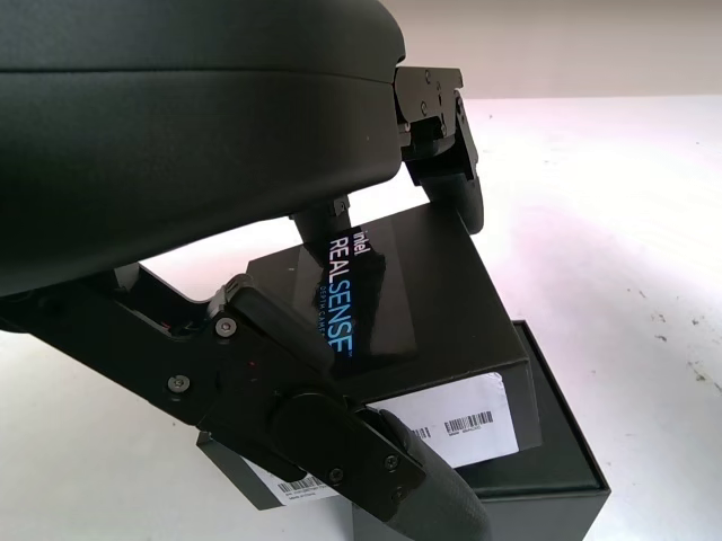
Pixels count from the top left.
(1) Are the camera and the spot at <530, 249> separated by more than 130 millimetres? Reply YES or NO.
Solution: YES.
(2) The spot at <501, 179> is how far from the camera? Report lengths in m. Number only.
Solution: 0.360
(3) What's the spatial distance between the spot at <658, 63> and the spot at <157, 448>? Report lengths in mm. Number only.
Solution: 561
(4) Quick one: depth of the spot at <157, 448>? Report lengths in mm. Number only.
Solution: 202
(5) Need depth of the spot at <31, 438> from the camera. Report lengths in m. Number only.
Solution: 0.213
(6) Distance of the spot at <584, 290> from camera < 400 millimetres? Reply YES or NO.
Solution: YES.
